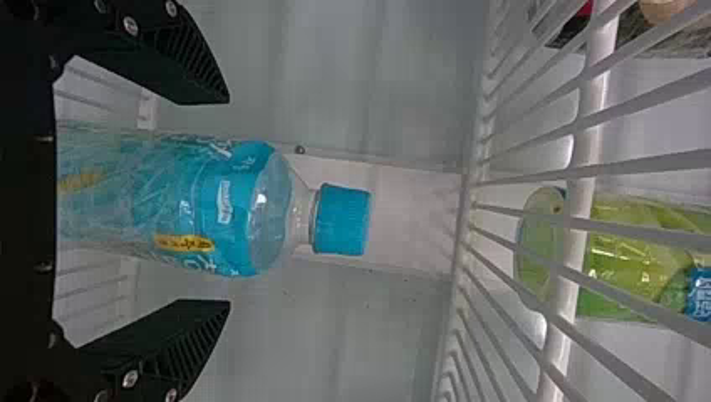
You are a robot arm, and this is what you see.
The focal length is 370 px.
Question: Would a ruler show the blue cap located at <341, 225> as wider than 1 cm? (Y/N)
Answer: Y

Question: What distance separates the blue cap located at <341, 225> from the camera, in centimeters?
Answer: Roughly 15.4 cm

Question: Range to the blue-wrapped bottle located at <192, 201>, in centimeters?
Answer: Roughly 14.3 cm

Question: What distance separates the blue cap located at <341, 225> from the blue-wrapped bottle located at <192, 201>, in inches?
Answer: Roughly 2.4 in

